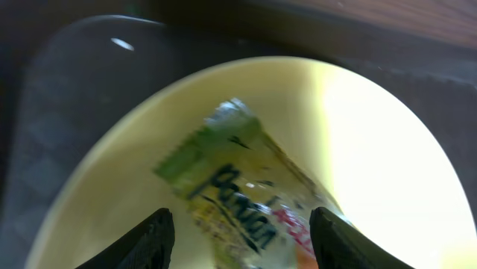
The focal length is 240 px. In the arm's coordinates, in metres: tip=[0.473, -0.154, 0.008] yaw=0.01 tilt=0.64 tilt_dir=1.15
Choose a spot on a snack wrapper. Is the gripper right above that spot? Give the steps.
Snack wrapper: pixel (250, 196)
Where the gripper would land: (234, 217)
Error right in the picture: about 0.007 m
Error up in the picture: about 0.008 m
Picture right, in the arm's axes = (cos(yaw), sin(yaw)) = (cos(0.01), sin(0.01)) = (1.000, 0.010)
Picture up, in the arm's axes = (-sin(yaw), cos(yaw)) = (-0.010, 1.000)
Move = error right * picture right + error up * picture up = 0.007 * (1.000, 0.010) + 0.008 * (-0.010, 1.000) = (0.007, 0.008) m
New position = tip + move = (0.473, -0.154) + (0.007, 0.008) = (0.480, -0.146) m
Length of the move = sqrt(0.007^2 + 0.008^2) = 0.011 m
Lined up (within 0.02 m)? 0.011 < 0.02, so yes
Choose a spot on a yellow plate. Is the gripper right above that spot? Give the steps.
Yellow plate: pixel (352, 135)
Where the gripper would land: (234, 217)
Error right in the picture: about 0.057 m
Error up in the picture: about 0.036 m
Picture right, in the arm's axes = (cos(yaw), sin(yaw)) = (cos(0.01), sin(0.01)) = (1.000, 0.010)
Picture up, in the arm's axes = (-sin(yaw), cos(yaw)) = (-0.010, 1.000)
Move = error right * picture right + error up * picture up = 0.057 * (1.000, 0.010) + 0.036 * (-0.010, 1.000) = (0.057, 0.037) m
New position = tip + move = (0.473, -0.154) + (0.057, 0.037) = (0.530, -0.117) m
Length of the move = sqrt(0.057^2 + 0.037^2) = 0.068 m
Lined up (within 0.02 m)? 0.068 >= 0.02, so no
